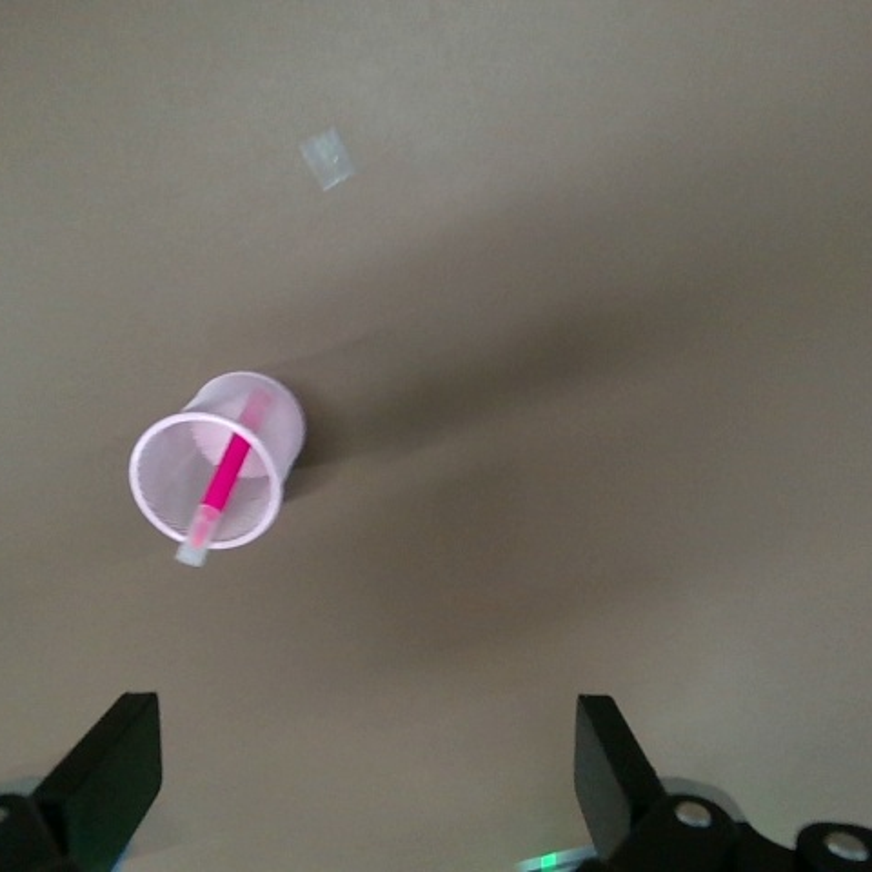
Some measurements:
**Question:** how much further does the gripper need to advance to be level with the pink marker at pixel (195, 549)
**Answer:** about 25.5 cm

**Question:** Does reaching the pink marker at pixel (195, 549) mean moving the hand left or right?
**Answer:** left

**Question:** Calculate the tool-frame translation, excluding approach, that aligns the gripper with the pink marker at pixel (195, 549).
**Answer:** 12.2 cm to the left; 2.3 cm down

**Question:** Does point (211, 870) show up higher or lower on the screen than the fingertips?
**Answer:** lower

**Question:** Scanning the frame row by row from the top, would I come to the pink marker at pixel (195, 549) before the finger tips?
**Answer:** yes

